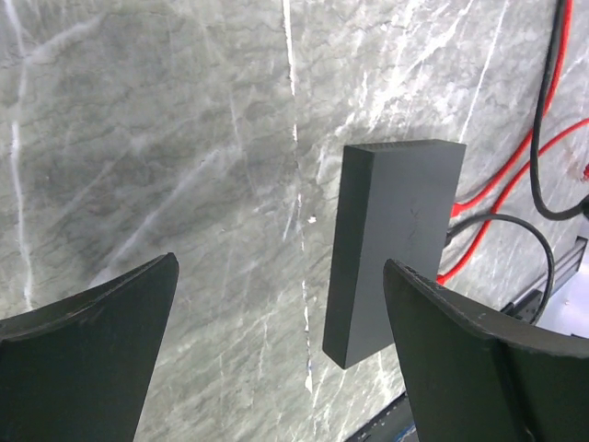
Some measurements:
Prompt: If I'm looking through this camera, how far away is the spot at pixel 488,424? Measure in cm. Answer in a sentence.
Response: The scene depth at the spot at pixel 488,424 is 7.1 cm.

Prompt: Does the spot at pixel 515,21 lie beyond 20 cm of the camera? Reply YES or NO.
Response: YES.

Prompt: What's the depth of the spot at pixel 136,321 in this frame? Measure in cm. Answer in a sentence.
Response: The z-distance from the camera to the spot at pixel 136,321 is 11.3 cm.

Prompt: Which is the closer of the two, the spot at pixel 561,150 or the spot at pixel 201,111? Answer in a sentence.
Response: When the spot at pixel 561,150 and the spot at pixel 201,111 are compared by distance to the camera, the closer is the spot at pixel 201,111.

